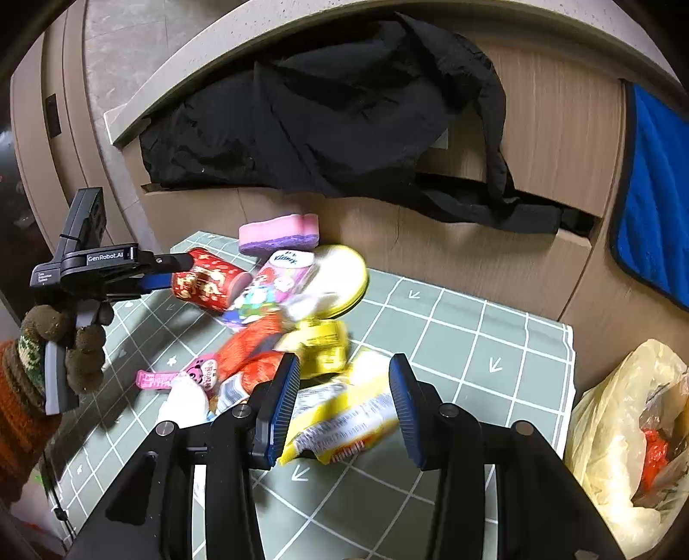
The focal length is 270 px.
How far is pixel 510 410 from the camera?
0.164 meters

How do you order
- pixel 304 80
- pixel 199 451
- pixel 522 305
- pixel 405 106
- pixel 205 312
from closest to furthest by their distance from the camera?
pixel 199 451, pixel 405 106, pixel 304 80, pixel 522 305, pixel 205 312

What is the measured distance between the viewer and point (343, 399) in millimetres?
172

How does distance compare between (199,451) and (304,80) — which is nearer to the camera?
(199,451)

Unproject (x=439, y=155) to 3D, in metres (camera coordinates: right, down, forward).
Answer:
(0.082, -0.115, 0.193)

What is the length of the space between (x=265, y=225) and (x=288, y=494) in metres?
0.270

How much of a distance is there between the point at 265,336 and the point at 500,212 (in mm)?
213

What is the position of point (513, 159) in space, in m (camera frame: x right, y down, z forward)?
(0.137, -0.106, 0.160)

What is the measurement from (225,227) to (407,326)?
35.3cm

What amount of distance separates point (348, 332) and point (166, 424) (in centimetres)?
19.5

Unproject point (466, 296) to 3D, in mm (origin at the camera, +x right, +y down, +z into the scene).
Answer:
(130, 5, 259)

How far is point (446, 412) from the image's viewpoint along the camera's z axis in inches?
2.91

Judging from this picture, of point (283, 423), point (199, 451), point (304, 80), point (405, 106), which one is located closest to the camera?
point (199, 451)

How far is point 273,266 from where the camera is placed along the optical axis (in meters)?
0.279

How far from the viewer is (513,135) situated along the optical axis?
14.8cm

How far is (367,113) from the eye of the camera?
0.192m

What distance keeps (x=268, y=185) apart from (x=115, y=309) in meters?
0.336

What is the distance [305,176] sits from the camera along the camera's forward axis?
0.239 m

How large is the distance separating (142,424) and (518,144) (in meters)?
0.421

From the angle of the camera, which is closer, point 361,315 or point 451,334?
point 451,334

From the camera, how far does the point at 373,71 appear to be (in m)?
0.157

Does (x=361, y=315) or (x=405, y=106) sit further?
(x=361, y=315)

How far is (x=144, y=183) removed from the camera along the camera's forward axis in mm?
503
